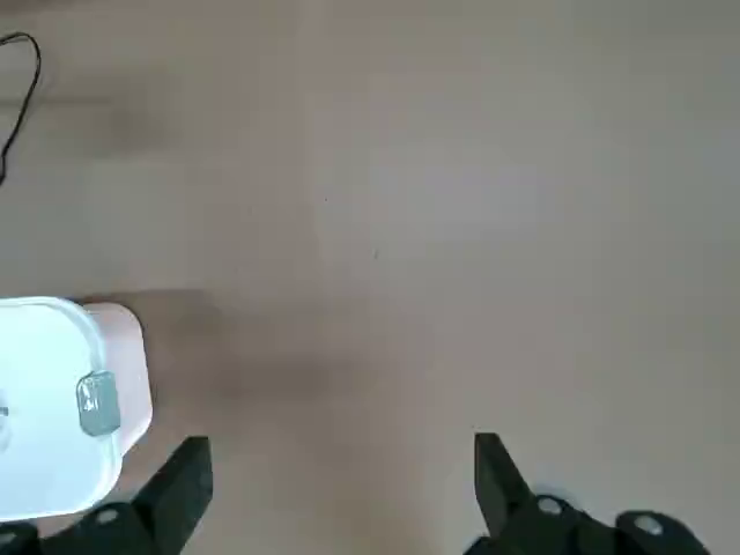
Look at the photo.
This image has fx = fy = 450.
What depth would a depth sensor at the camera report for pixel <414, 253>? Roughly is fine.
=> 61 centimetres
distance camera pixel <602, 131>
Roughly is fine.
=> 59 centimetres
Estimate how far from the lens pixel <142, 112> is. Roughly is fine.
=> 60 centimetres
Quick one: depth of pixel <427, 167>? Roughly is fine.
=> 60 centimetres
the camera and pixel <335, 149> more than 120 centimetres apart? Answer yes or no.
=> no
